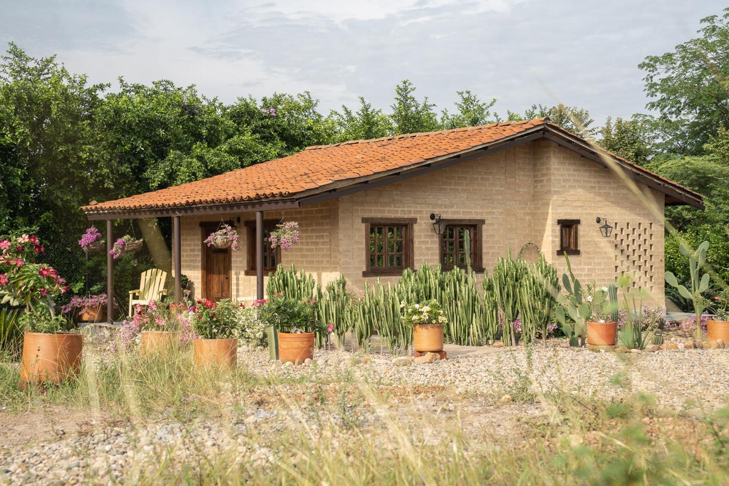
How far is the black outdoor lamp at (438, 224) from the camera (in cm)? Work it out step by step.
Endpoints: (434, 213), (441, 234)
Physical span ≈ 40.4 cm
Span in the image = √((441 - 434)² + (234 - 213)²) = 22 px
Focal length ≈ 740 px
Depth = focal length · physical span / span in the image = 740 · 40.4 / 22 = 1358.9 cm
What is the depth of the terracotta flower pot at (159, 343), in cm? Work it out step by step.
Endpoints: (140, 340), (174, 340)
Physical span ≈ 37.9 cm
Span in the image = 174 - 140 = 34 px
Depth = focal length · physical span / span in the image = 740 · 37.9 / 34 = 824.9 cm
